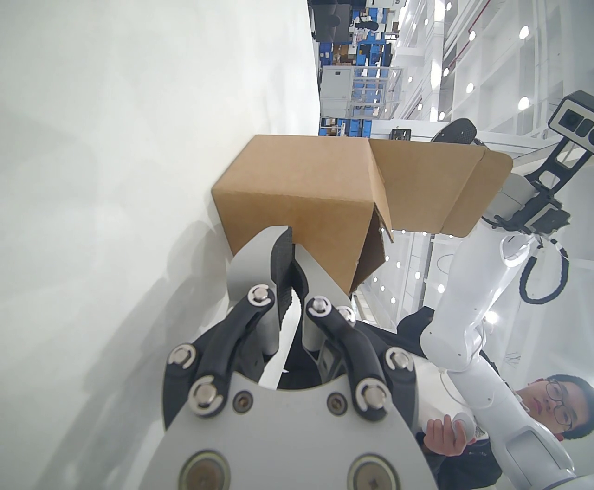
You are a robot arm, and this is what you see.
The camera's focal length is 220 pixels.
carton wall pixel: x=297, y=195
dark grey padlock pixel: not visible
